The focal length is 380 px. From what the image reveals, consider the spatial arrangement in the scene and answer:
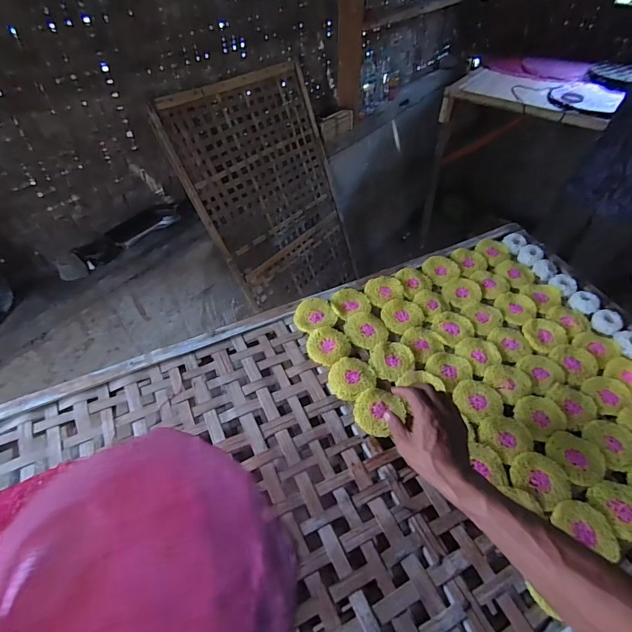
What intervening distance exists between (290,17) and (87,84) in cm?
69.1

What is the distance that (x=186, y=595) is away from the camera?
16.94 inches

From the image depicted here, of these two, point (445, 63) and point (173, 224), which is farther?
point (445, 63)

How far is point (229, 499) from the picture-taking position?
0.51 m

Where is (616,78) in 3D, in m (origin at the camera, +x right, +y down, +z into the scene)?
(1.311, -1.036, 1.665)

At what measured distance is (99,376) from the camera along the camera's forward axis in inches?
24.87

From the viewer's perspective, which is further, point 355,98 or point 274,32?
point 355,98

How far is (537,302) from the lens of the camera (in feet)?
2.49

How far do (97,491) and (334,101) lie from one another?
1.55 meters

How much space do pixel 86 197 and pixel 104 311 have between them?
298 mm

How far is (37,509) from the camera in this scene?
0.42 meters

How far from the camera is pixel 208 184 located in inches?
45.54

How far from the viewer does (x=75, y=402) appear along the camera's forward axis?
612mm

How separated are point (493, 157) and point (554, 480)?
6.520 feet

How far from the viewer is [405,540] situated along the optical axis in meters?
0.49

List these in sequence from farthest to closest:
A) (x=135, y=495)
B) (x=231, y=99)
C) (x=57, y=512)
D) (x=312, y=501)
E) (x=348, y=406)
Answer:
(x=231, y=99), (x=348, y=406), (x=312, y=501), (x=135, y=495), (x=57, y=512)

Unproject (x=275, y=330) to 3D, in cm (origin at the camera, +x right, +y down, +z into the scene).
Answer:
(-7.5, 2.6, 71.0)

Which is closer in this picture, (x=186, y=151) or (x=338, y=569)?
(x=338, y=569)

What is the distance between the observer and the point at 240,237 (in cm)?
128.7

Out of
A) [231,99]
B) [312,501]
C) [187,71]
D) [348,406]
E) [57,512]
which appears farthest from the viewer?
[231,99]

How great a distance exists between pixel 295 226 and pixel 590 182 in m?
1.14

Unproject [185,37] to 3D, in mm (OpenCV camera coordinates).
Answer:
(-339, -724, 993)

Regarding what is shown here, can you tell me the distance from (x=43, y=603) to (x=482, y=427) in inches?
22.82
